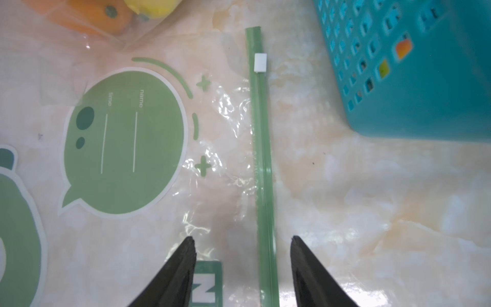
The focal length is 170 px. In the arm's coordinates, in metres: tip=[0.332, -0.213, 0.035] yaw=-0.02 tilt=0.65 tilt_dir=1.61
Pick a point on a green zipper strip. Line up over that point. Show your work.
Green zipper strip: at (261, 159)
Going straight down, the gripper lands at: (245, 234)
Offset right in the picture ≈ 0.012 m
Offset up in the picture ≈ 0.048 m
Picture right, in the arm's axes = (cos(yaw), sin(yaw)) = (cos(-0.02), sin(-0.02)) = (1.000, -0.020)
Picture up, in the arm's axes = (-sin(yaw), cos(yaw)) = (0.020, 1.000)
Move = offset right · picture right + offset up · picture up = 0.012 · (1.000, -0.020) + 0.048 · (0.020, 1.000) = (0.013, 0.048) m
Target = tip + move = (0.332, -0.213) + (0.013, 0.048) = (0.345, -0.165) m
Length of the move = √(0.013² + 0.048²) = 0.050 m
Lined up before the move (within 0.02 m)? 0.050 ≥ 0.02, so no
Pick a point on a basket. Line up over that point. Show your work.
Basket: at (425, 106)
Going straight down, the gripper lands at: (245, 234)
Offset right in the picture ≈ 0.064 m
Offset up in the picture ≈ 0.055 m
Picture right, in the arm's axes = (cos(yaw), sin(yaw)) = (cos(-0.02), sin(-0.02)) = (1.000, -0.020)
Picture up, in the arm's axes = (-sin(yaw), cos(yaw)) = (0.020, 1.000)
Move = offset right · picture right + offset up · picture up = 0.064 · (1.000, -0.020) + 0.055 · (0.020, 1.000) = (0.065, 0.054) m
Target = tip + move = (0.332, -0.213) + (0.065, 0.054) = (0.397, -0.159) m
Length of the move = √(0.065² + 0.054²) = 0.085 m
Lined up before the move (within 0.02 m)? 0.085 ≥ 0.02, so no
